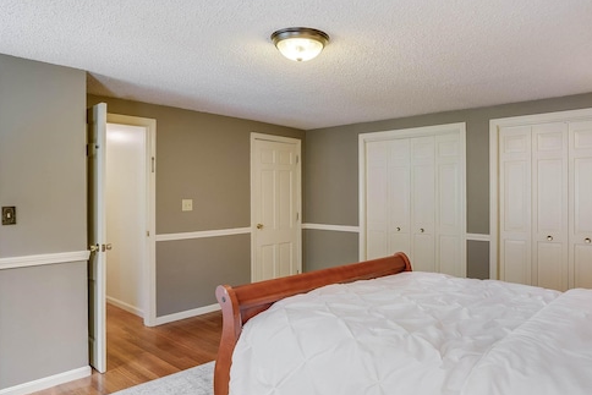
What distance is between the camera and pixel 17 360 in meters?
2.77

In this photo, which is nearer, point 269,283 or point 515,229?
point 269,283

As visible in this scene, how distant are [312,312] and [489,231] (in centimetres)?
310

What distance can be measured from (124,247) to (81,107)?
6.85 feet

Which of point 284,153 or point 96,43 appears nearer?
point 96,43

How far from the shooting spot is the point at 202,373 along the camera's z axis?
121 inches

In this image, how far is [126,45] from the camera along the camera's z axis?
8.57 feet

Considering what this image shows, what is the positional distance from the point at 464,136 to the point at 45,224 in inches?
154

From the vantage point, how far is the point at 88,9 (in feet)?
6.94

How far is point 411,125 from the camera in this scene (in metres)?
4.82

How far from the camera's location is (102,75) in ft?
10.6

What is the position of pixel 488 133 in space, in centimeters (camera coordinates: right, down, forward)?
(198, -65, 423)

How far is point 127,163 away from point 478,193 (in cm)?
377

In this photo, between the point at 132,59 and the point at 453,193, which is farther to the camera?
the point at 453,193

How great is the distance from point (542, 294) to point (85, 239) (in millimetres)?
3018

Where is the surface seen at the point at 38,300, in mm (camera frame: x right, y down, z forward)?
(-1759, 705, 2865)

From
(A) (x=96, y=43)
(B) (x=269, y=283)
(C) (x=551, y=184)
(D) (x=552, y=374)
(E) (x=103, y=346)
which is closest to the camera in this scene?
(D) (x=552, y=374)

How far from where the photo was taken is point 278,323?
5.74 ft

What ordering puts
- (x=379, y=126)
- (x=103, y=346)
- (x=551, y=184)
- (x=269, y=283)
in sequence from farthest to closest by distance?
(x=379, y=126) > (x=551, y=184) > (x=103, y=346) > (x=269, y=283)

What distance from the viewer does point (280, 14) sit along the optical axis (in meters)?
2.16

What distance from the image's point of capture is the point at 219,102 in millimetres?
4156

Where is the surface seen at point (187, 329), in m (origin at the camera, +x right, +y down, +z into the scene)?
(-1.07, 1.31, 4.11)

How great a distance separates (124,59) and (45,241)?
1.36 m
